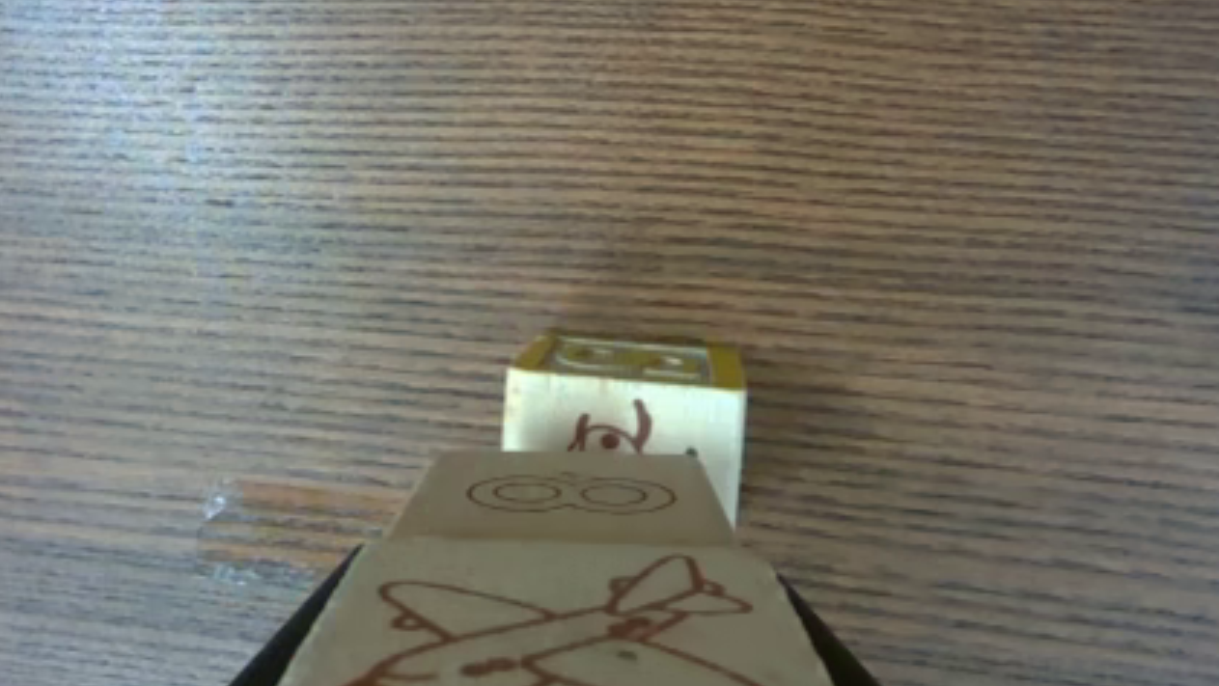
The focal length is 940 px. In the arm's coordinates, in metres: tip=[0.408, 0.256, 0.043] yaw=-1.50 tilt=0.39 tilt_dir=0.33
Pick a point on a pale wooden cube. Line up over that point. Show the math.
Pale wooden cube: pixel (603, 395)
Where the gripper would land: (596, 451)
Error right in the image ≈ 0.003 m
Error up in the image ≈ 0.015 m
Image right, in the arm's axes = (cos(yaw), sin(yaw)) = (cos(-1.50), sin(-1.50)) = (0.071, -0.997)
Image up, in the arm's axes = (-sin(yaw), cos(yaw)) = (0.997, 0.071)
Move = error right × image right + error up × image up = 0.003 × (0.071, -0.997) + 0.015 × (0.997, 0.071) = (0.015, -0.002) m
New position = tip + move = (0.408, 0.256) + (0.015, -0.002) = (0.423, 0.254) m
Length of the move = √(0.015² + (-0.002)²) = 0.015 m
Lined up to begin with (within 0.02 m)? 0.015 < 0.02, so yes
